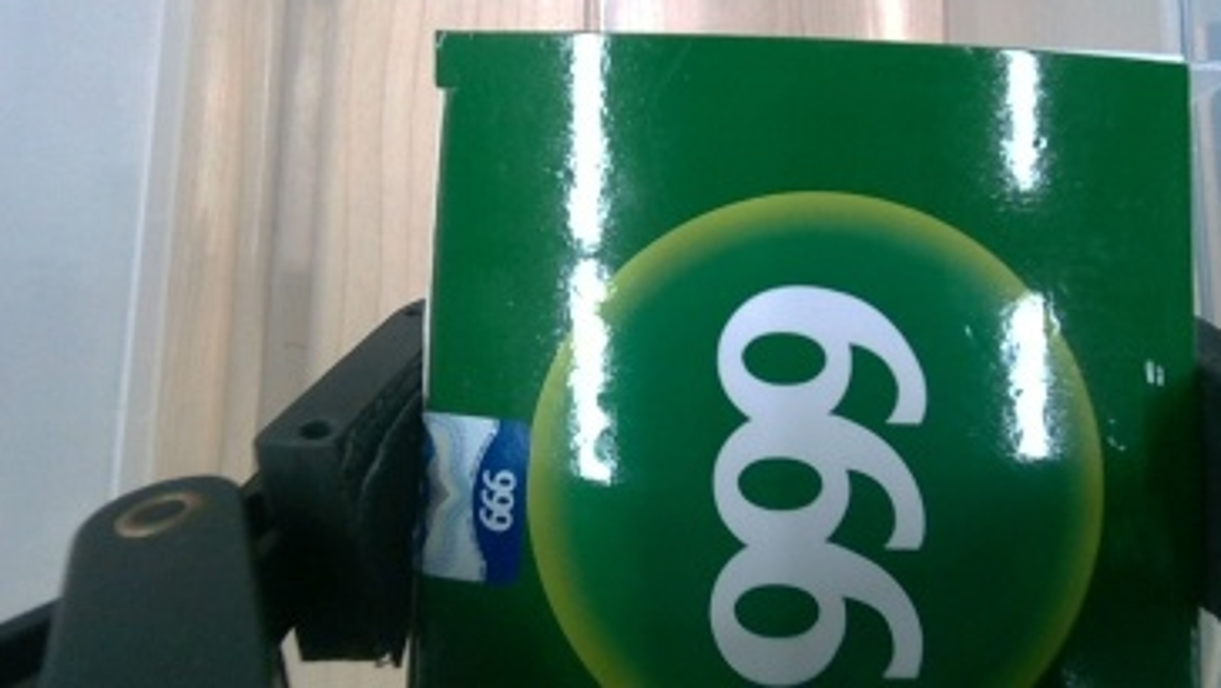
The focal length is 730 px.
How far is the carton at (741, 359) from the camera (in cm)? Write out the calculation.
Real size ≈ 7.5 cm
Endpoints: (431, 359), (1192, 359)
Size in the image = 1192 - 431 = 761 px
Distance = focal length * real size / size in the image = 730 * 7.5 / 761 = 7.2 cm
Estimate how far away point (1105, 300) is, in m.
0.07
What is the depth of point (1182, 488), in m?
0.07
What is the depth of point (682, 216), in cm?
7.1
